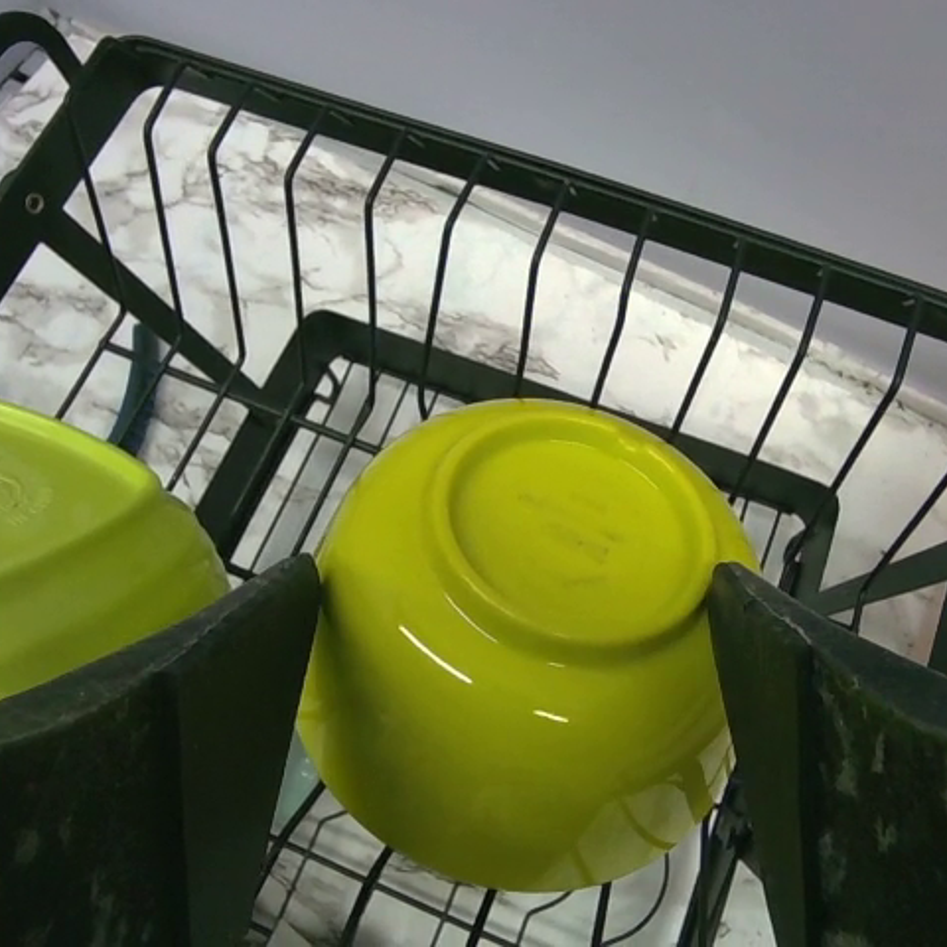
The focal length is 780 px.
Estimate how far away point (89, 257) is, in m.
0.240
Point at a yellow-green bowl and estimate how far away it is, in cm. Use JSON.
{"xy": [509, 711], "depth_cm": 12.9}
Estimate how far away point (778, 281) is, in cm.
19.4
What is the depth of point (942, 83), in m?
0.291
